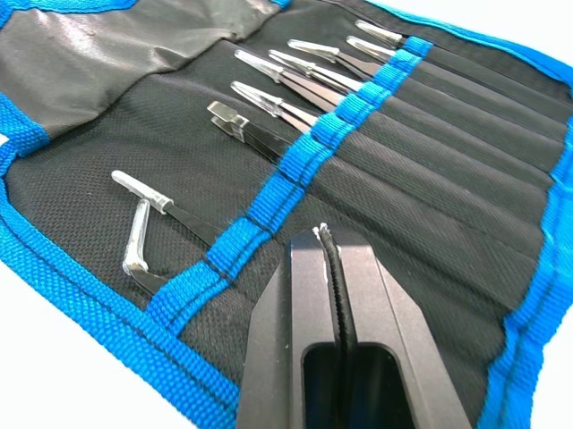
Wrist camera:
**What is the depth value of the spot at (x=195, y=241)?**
10.9 centimeters

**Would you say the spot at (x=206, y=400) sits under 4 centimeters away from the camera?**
no

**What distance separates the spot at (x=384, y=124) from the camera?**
14.0 centimeters

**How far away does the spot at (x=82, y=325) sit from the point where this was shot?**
8.8 centimeters

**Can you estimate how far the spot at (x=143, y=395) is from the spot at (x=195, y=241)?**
4.4 centimeters

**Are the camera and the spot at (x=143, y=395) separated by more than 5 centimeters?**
yes

